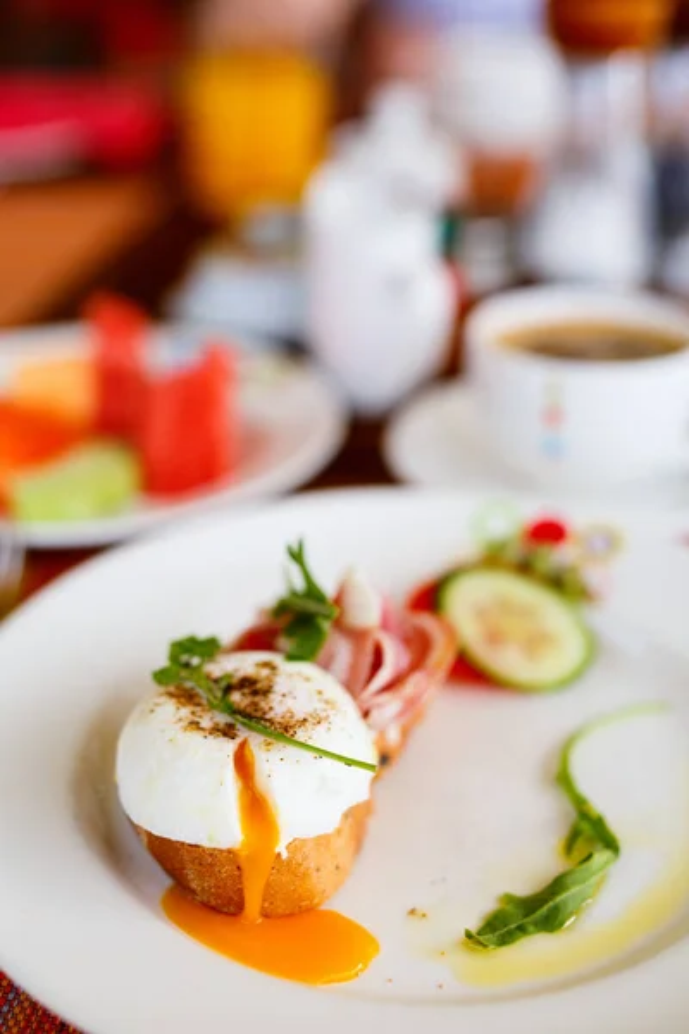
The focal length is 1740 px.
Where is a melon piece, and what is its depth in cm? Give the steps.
Pixel: (78, 485)
Edges: (9, 504), (138, 467)
Apparent size = sqrt((138 - 9)**2 + (504 - 467)**2) = 134 px
Actual size ~ 4.6 cm
Distance = focal length * actual size / apparent size = 1740 * 4.6 / 134 = 59.7 cm
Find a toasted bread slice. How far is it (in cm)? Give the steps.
Pixel: (285, 878)
Edges: (171, 876), (353, 860)
Apparent size = sqrt((353 - 171)**2 + (876 - 860)**2) = 183 px
Actual size ~ 4.5 cm
Distance = focal length * actual size / apparent size = 1740 * 4.5 / 183 = 42.8 cm
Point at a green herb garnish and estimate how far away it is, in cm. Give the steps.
Pixel: (577, 850)
Edges: (505, 946), (641, 705)
Apparent size = sqrt((641 - 505)**2 + (946 - 705)**2) = 277 px
Actual size ~ 6.9 cm
Distance = focal length * actual size / apparent size = 1740 * 6.9 / 277 = 43.3 cm
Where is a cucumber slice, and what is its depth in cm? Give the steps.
Pixel: (515, 628)
Edges: (441, 583), (584, 669)
Apparent size = sqrt((584 - 441)**2 + (669 - 583)**2) = 167 px
Actual size ~ 5.0 cm
Distance = focal length * actual size / apparent size = 1740 * 5.0 / 167 = 52.1 cm
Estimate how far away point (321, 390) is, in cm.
66.6
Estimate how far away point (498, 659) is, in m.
0.514
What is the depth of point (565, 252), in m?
0.793
